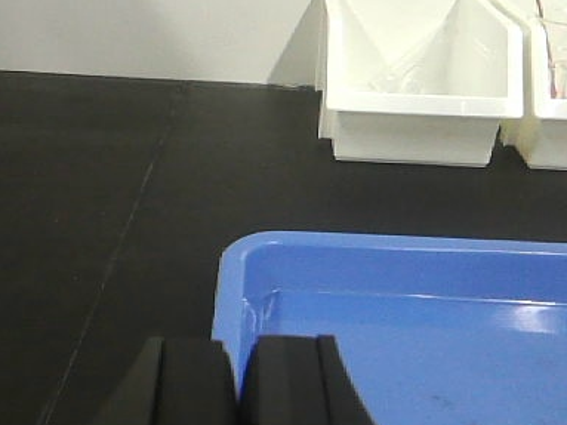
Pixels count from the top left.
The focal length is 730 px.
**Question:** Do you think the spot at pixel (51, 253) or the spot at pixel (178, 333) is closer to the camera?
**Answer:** The spot at pixel (178, 333)

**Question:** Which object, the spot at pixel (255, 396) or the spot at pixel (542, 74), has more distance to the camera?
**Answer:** The spot at pixel (542, 74)

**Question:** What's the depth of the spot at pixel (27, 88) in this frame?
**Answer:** 745 millimeters

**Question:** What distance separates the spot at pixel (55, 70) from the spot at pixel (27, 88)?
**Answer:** 58 millimeters

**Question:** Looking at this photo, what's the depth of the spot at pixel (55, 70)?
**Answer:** 794 millimeters

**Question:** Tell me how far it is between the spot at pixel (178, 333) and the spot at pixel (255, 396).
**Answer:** 321 millimeters

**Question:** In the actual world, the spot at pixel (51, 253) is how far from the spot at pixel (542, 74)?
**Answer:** 403 millimeters

